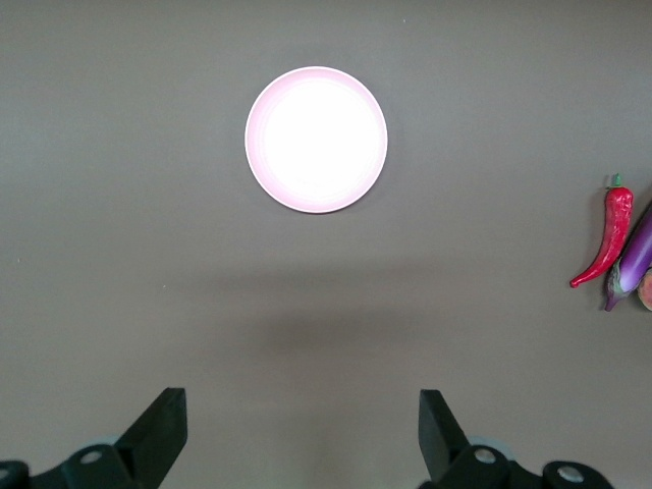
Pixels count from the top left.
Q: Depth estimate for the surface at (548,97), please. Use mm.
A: 558
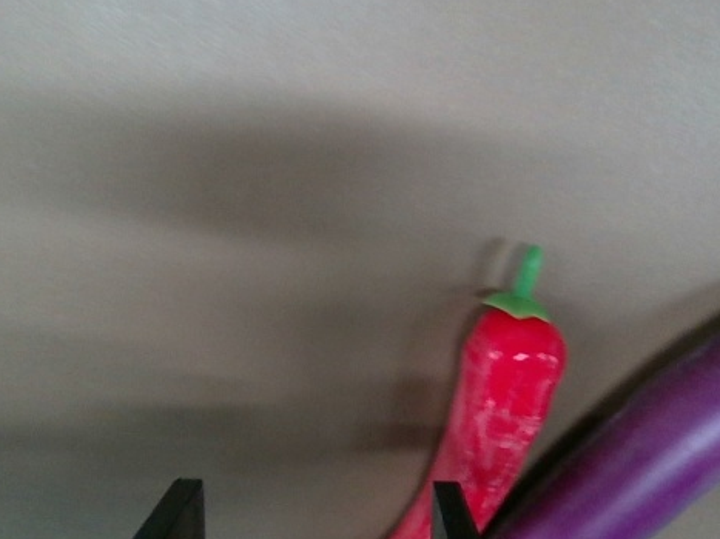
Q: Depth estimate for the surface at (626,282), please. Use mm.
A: 207
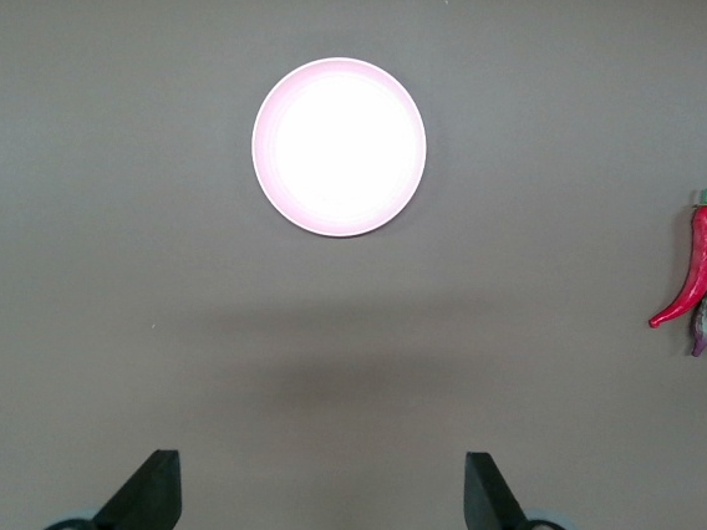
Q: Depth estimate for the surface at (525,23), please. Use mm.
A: 552
